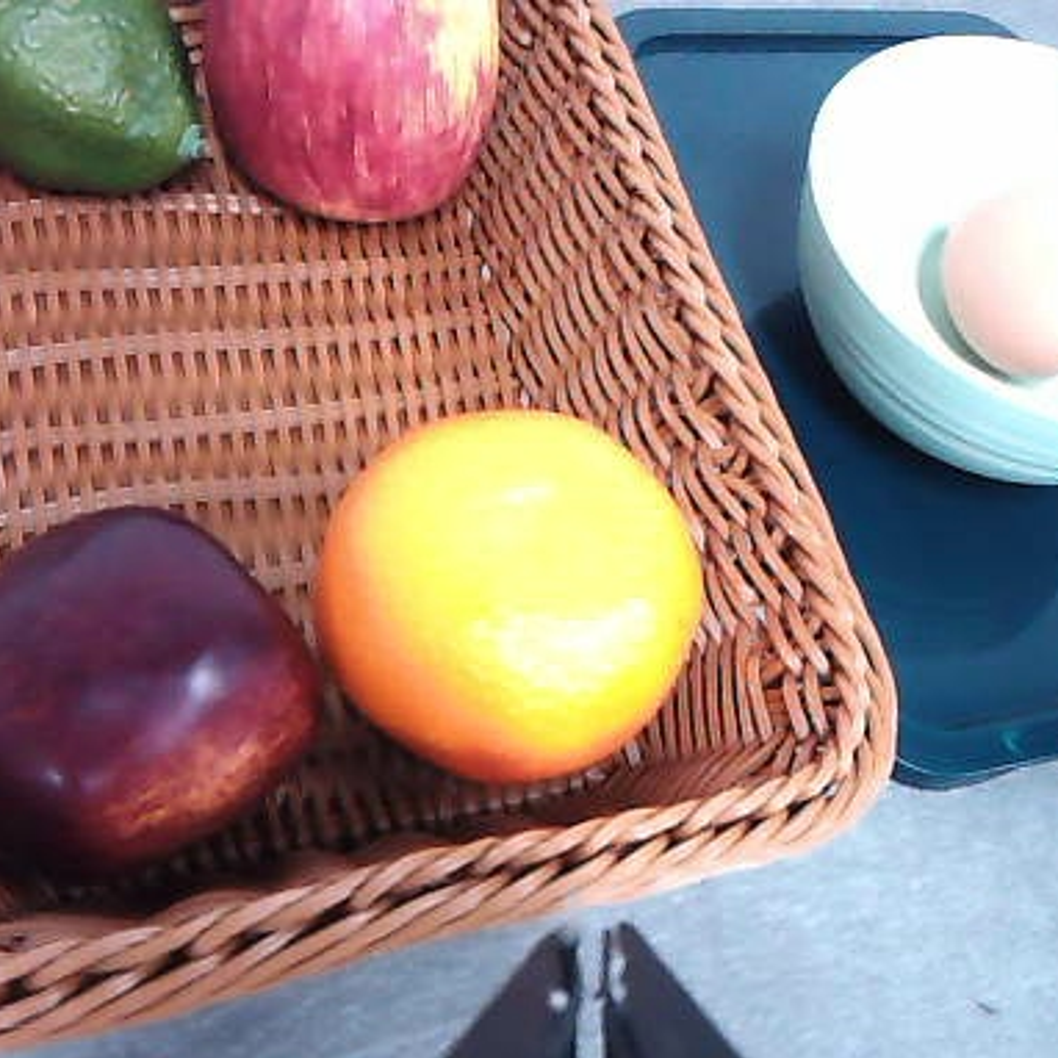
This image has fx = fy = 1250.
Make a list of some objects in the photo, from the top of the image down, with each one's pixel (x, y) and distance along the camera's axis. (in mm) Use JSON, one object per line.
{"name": "red apple", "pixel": [339, 109], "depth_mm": 290}
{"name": "orange fruit", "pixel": [508, 596], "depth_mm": 228}

